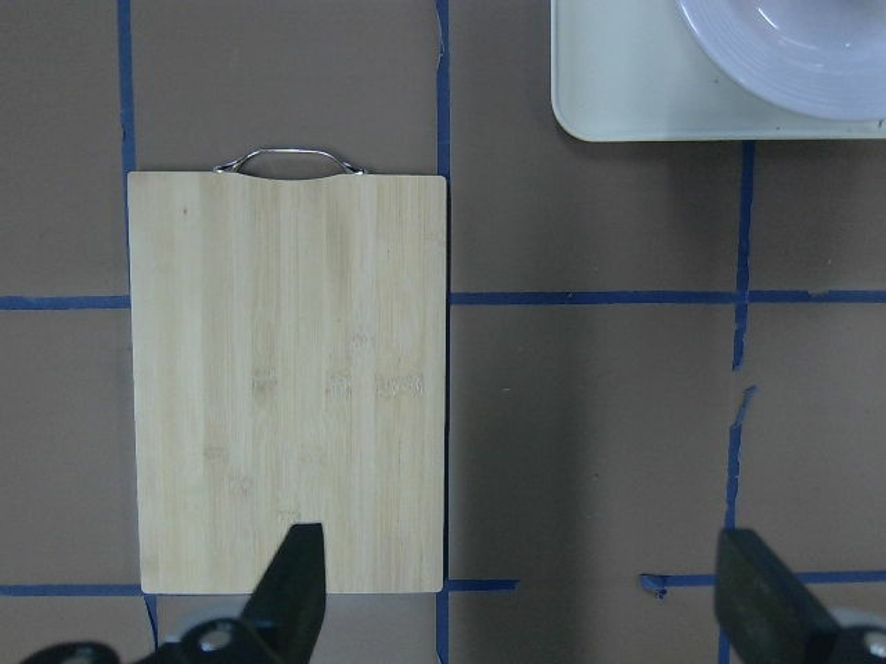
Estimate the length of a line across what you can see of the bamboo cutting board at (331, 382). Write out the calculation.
True size ≈ 24.6 cm
Edges: (134, 382), (443, 382)
Size in pixels = 443 − 134 = 309 px
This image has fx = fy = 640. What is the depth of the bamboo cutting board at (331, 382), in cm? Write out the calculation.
Distance = focal length × true size / size in pixels = 640 × 24.6 / 309 = 51.0 cm
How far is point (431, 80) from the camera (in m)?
0.498
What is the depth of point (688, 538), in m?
0.540
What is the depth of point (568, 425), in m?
0.528
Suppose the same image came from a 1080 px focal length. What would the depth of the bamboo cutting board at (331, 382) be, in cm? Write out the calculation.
Distance = focal length × true size / size in pixels = 1080 × 24.6 / 309 = 86.0 cm
